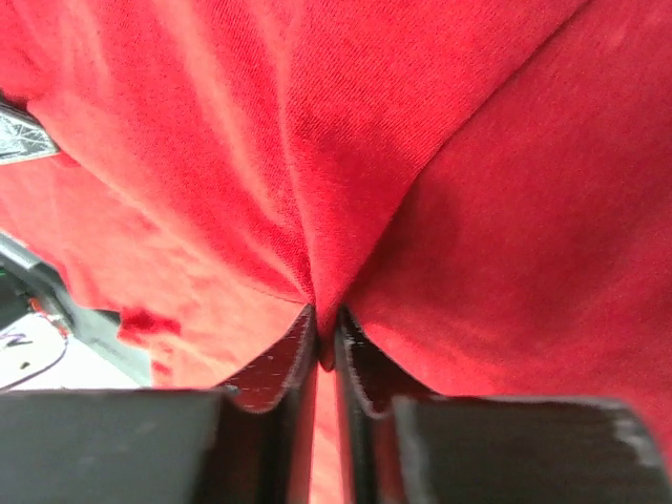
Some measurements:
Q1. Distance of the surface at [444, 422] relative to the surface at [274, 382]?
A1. About 0.053 m, straight-line.

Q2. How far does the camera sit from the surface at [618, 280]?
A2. Maybe 0.090 m.

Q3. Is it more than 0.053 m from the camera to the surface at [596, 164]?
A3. yes

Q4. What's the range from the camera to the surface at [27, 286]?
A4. Around 0.466 m.

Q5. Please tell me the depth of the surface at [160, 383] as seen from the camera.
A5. It's about 0.354 m away.

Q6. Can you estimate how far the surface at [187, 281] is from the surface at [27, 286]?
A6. Roughly 0.365 m.

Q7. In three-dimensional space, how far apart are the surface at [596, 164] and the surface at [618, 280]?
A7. That's roughly 0.028 m.

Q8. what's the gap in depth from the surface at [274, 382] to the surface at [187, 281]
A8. The surface at [187, 281] is farther by 0.143 m.

